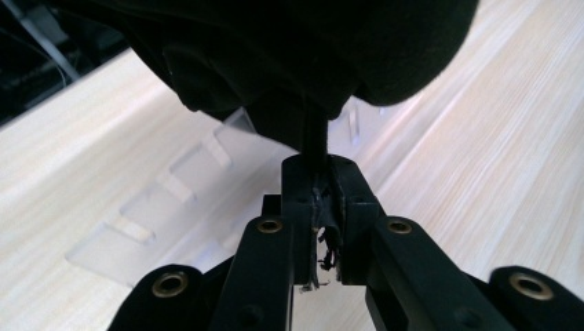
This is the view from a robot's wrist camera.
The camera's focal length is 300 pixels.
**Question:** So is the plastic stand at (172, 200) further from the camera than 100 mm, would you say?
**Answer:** Yes.

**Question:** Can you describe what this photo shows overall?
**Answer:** A black gripper reaches in from the bottom of the view and holds a piece of dark fabric above a pale wood-grain surface. A clear plastic piece with notches lies behind it, and the top left corner is dark with what look like cables.

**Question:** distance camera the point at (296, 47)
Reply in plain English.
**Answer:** The distance from the camera to the point at (296, 47) is 64 mm.

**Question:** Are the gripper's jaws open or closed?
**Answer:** Closed, or nearly so

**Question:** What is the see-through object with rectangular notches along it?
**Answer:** It is a clear plastic piece that looks like a slotted rack or stand.

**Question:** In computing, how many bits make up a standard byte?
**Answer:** A standard byte is made up of eight bits.

